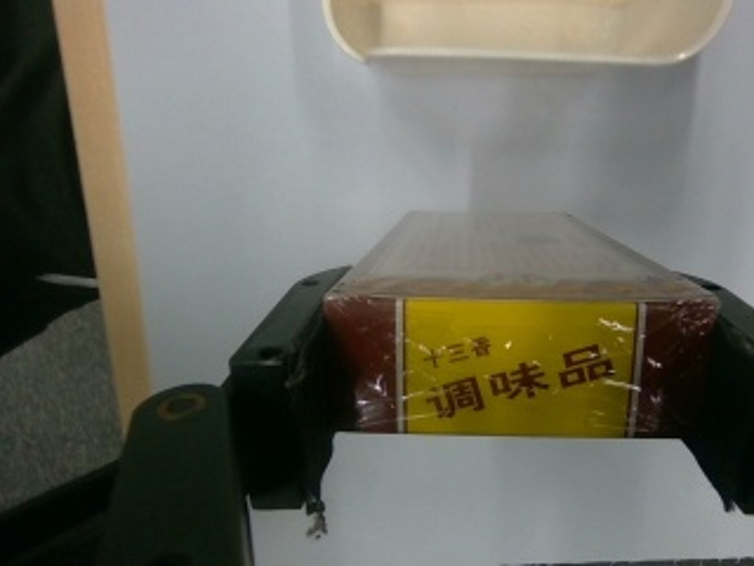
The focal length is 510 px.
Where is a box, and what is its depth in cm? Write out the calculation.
Position in the image: (517, 331)
Edge pixels: (326, 320), (709, 328)
Apparent size = sqrt((709 - 326)^2 + (328 - 320)^2) = 383 px
True size: about 5.9 cm
Depth = focal length * true size / apparent size = 510 * 5.9 / 383 = 7.9 cm
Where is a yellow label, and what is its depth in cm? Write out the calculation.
Position in the image: (517, 364)
Edge pixels: (403, 366), (632, 370)
Apparent size = sqrt((632 - 403)^2 + (370 - 366)^2) = 229 px
True size: about 3.5 cm
Depth = focal length * true size / apparent size = 510 * 3.5 / 229 = 7.8 cm
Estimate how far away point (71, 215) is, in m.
0.32
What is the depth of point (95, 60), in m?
0.25
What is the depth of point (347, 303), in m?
0.08
